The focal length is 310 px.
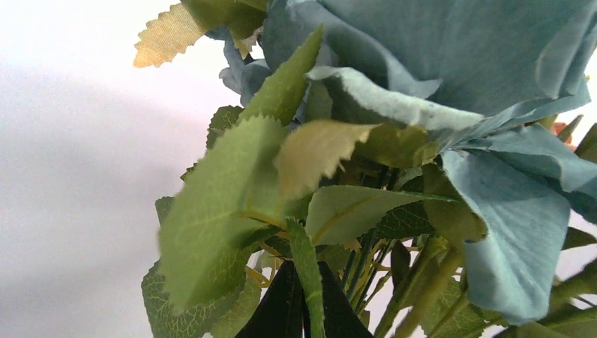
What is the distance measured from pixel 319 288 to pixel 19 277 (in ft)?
1.053

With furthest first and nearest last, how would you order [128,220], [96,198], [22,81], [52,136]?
[128,220], [96,198], [52,136], [22,81]

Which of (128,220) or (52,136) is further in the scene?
(128,220)

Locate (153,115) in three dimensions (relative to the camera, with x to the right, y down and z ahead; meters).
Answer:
(-0.151, -0.055, 0.313)

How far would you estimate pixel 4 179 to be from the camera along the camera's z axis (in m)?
0.231

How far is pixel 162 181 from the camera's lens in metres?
0.351

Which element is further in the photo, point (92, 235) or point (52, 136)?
point (92, 235)

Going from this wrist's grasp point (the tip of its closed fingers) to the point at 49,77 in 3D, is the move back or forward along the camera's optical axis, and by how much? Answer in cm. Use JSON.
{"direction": "forward", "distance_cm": 13.9}

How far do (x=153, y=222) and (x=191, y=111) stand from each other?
5.47 inches

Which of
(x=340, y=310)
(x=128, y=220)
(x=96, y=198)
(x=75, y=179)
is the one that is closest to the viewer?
(x=340, y=310)

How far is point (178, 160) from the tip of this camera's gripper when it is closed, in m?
0.303

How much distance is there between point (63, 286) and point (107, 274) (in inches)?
1.64

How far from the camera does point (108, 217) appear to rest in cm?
31.1

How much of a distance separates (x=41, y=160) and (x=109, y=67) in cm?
9.6

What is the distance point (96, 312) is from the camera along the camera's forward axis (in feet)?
1.100

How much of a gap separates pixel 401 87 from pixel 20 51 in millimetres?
276

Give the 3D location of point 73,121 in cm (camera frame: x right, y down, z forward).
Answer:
(-19.2, -4.0, 25.6)

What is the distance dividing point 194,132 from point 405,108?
0.332 metres

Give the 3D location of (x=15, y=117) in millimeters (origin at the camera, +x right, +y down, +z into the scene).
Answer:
(-210, -38, 223)

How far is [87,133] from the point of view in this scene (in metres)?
0.268

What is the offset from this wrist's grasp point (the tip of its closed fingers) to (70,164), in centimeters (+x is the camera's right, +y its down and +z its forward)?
(-20.4, -3.8, 17.0)

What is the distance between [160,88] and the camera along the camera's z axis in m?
0.311

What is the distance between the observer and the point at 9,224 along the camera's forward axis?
0.802 ft

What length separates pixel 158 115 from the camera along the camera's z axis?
0.317 metres

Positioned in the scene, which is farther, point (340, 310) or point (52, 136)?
point (52, 136)

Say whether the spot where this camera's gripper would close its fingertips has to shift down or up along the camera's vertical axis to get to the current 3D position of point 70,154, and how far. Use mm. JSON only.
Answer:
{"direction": "up", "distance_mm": 46}

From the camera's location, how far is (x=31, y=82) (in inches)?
8.87
